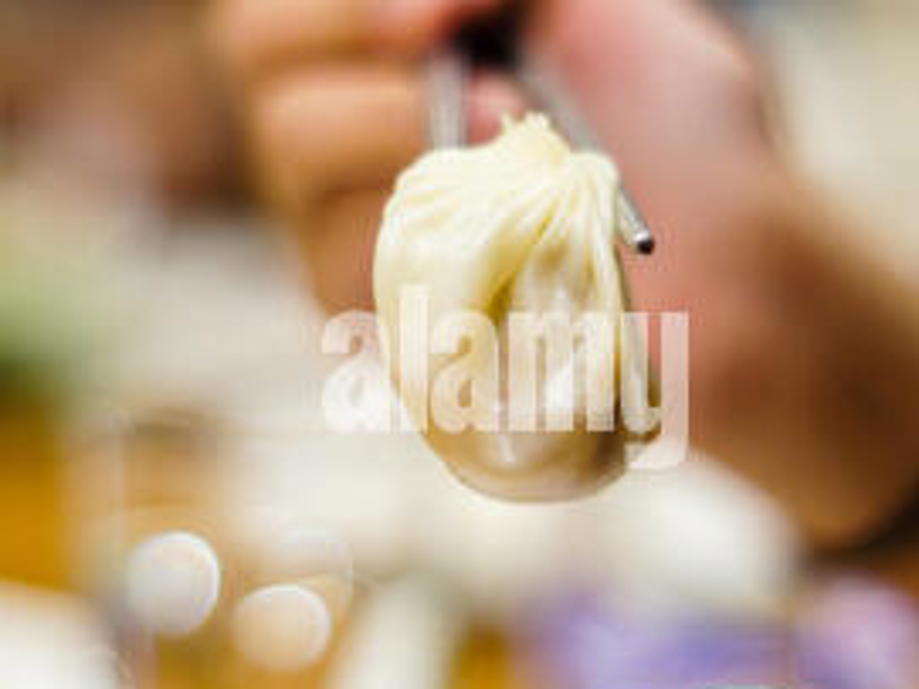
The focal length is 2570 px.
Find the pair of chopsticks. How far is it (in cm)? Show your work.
Position in the image: (534, 86)
Edges: (445, 45), (652, 235)
Span in pixels = √((652 - 445)² + (235 - 45)²) = 281 px
Real span ≈ 5.1 cm
Distance from the camera = focal length × real span / span in pixels = 2570 × 5.1 / 281 = 46.6 cm
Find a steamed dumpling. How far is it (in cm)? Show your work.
Position in the image: (500, 276)
Edges: (483, 147), (547, 497)
Span in pixels = √((547 - 483)² + (497 - 147)²) = 356 px
Real span ≈ 5.4 cm
Distance from the camera = focal length × real span / span in pixels = 2570 × 5.4 / 356 = 39.0 cm
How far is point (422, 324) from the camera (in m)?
0.390
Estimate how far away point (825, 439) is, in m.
0.544
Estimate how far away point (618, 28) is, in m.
0.533
